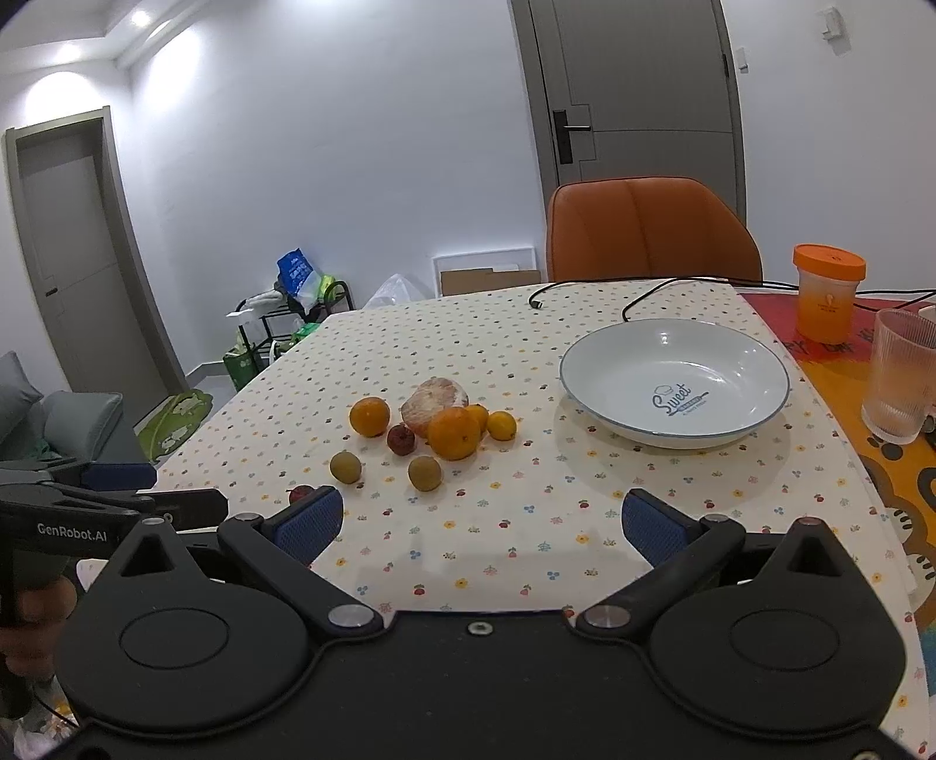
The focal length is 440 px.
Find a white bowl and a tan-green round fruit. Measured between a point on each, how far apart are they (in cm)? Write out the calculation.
White bowl: at (667, 383), depth ≈ 39.1 cm
Tan-green round fruit: at (424, 468), depth ≈ 32.3 cm
Difference in the image plane ≈ 22.8 cm
Depth difference = 39.1 − 32.3 = 6.8 cm
Distance = √(difference in the image plane² + depth difference²) = √(22.8² + 6.8²) = 23.8 cm
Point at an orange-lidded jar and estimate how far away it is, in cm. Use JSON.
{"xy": [830, 273], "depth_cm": 36.8}
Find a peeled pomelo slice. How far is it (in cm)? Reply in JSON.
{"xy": [437, 394], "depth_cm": 41.3}
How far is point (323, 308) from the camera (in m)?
2.001
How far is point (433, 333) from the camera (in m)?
0.605
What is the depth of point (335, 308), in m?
2.017
